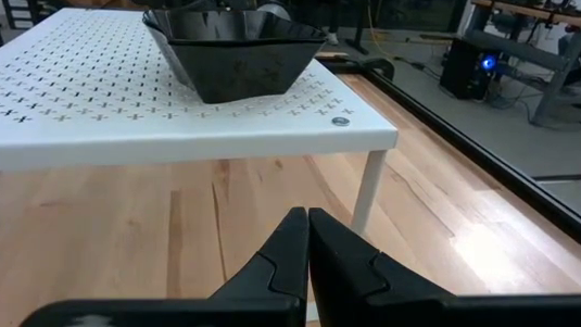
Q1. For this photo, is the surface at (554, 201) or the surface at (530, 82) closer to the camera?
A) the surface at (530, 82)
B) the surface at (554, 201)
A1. B) the surface at (554, 201)

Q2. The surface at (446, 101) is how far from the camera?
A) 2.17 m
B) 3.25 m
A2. B) 3.25 m

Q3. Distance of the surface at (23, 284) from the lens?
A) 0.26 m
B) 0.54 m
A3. A) 0.26 m

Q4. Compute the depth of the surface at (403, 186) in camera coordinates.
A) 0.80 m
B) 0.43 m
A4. B) 0.43 m

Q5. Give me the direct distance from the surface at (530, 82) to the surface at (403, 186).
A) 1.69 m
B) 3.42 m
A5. B) 3.42 m

